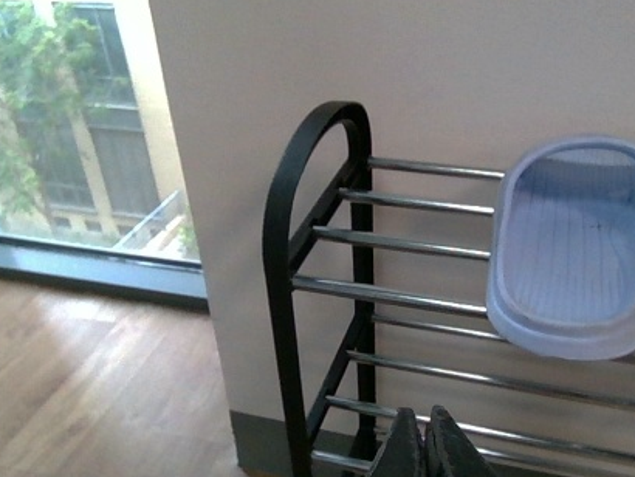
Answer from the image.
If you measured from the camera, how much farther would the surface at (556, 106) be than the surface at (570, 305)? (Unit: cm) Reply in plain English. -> The gap is 17.1 centimetres.
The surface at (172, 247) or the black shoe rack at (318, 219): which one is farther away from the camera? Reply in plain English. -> The surface at (172, 247), I'd say.
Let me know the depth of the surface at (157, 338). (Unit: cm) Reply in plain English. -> Maybe 116.2 centimetres.
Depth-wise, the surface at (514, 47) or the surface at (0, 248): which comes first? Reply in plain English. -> That would be the surface at (514, 47).
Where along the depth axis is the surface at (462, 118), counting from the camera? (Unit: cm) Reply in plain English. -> Its depth is about 49.6 centimetres.
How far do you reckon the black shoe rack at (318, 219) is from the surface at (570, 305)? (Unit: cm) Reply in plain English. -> Roughly 18.4 centimetres.
